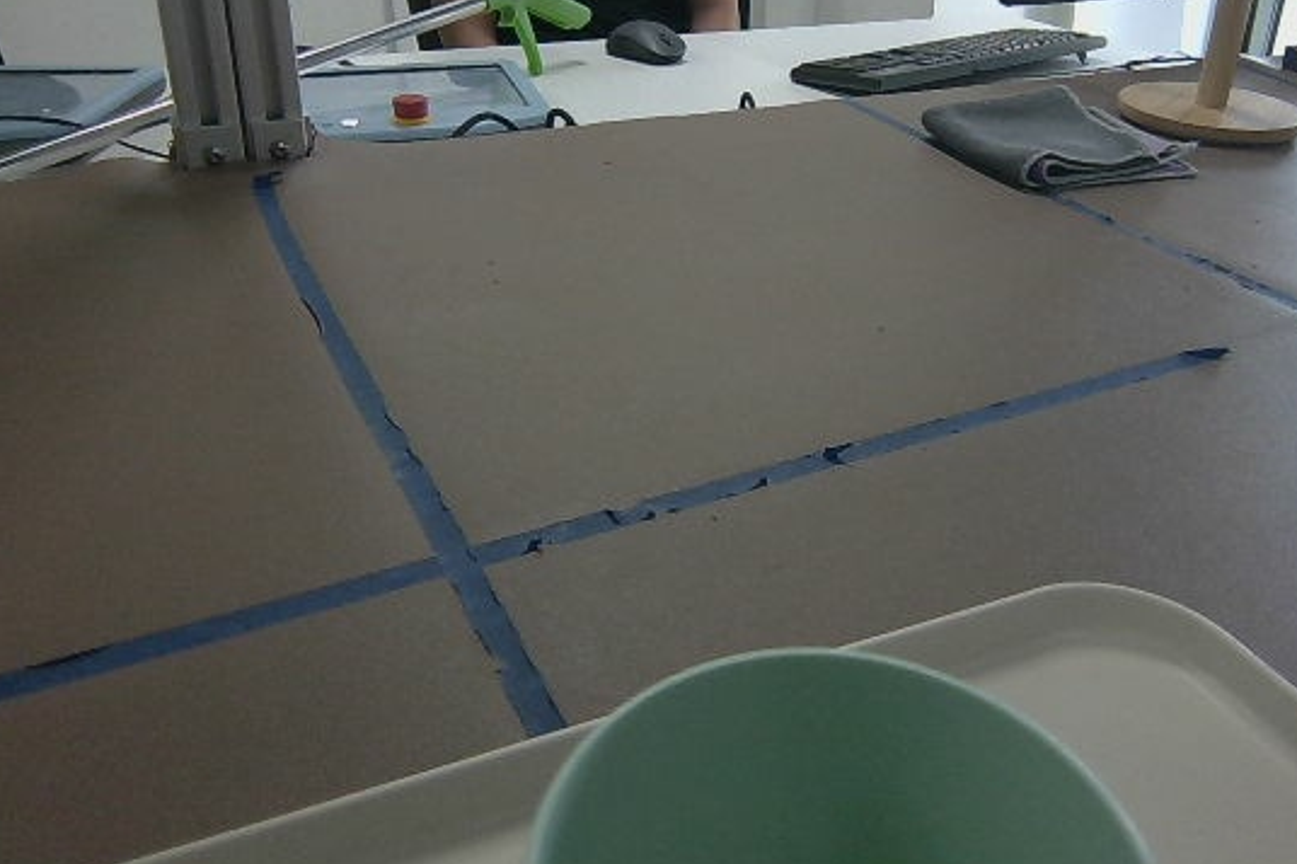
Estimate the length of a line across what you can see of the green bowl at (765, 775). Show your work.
Physical size ~ 8.3 cm
Edge pixels: (560, 773), (1087, 773)
Apparent size = 1087 - 560 = 527 px
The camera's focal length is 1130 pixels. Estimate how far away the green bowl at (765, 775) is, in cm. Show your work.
Distance = focal length * physical size / apparent size = 1130 * 8.3 / 527 = 17.8 cm
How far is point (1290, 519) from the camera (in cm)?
36.3
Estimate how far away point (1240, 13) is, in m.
0.768
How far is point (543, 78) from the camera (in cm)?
126.3
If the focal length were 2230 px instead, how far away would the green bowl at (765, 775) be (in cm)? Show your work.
Distance = focal length * physical size / apparent size = 2230 * 8.3 / 527 = 35.1 cm
